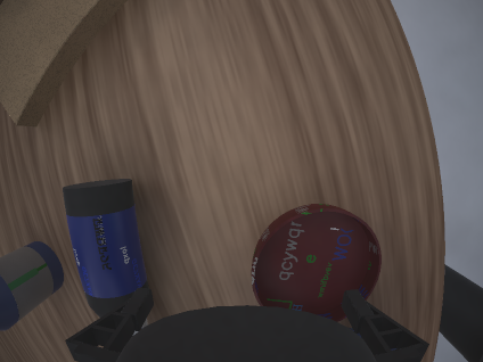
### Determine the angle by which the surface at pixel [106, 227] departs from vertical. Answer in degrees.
52

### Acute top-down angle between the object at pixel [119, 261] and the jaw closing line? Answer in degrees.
86

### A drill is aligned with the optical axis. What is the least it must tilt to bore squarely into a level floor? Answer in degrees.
7

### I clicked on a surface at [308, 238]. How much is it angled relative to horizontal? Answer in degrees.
0

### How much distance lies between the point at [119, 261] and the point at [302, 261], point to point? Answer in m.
0.110

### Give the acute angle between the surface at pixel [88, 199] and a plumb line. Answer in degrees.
73

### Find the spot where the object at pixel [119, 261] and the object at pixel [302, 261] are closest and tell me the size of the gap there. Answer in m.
0.065

